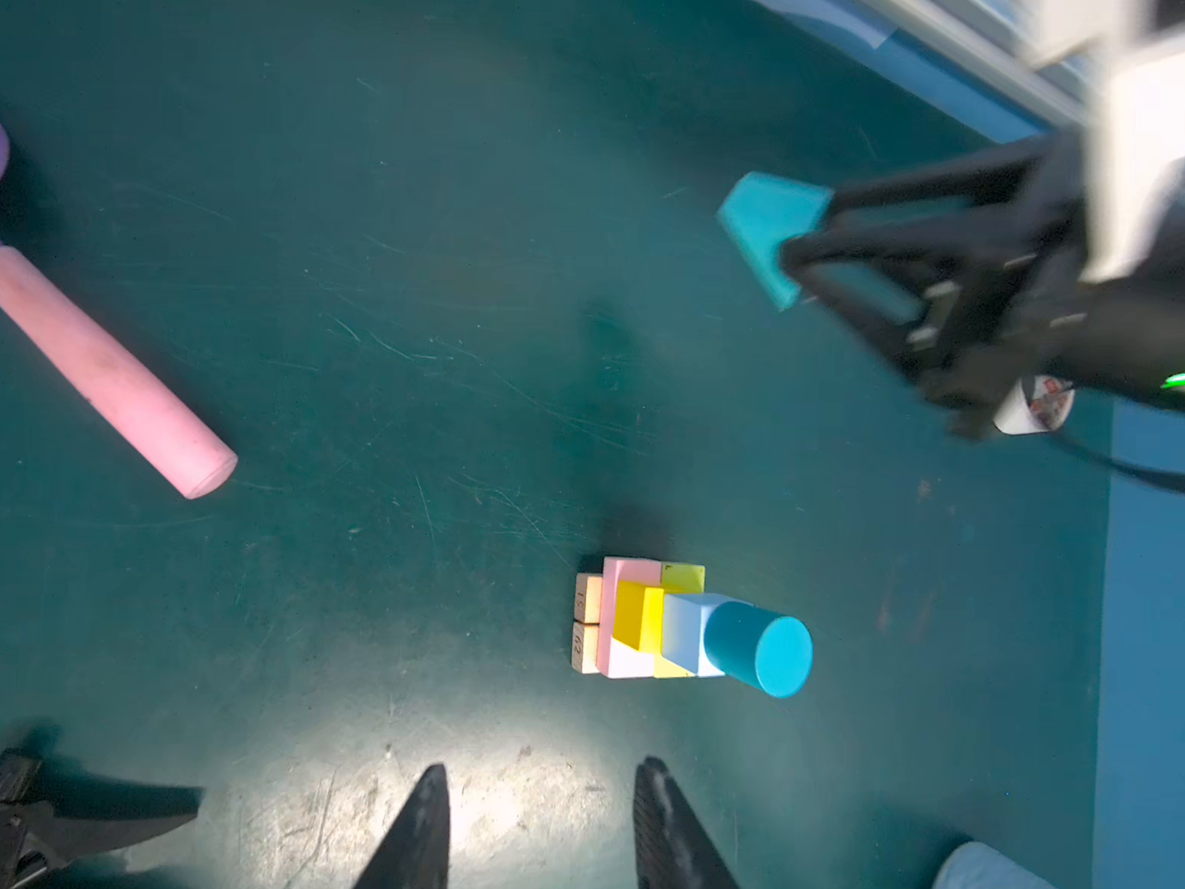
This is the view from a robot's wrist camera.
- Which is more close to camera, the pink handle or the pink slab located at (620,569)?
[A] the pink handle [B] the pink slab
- A
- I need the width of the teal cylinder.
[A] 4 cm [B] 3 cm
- B
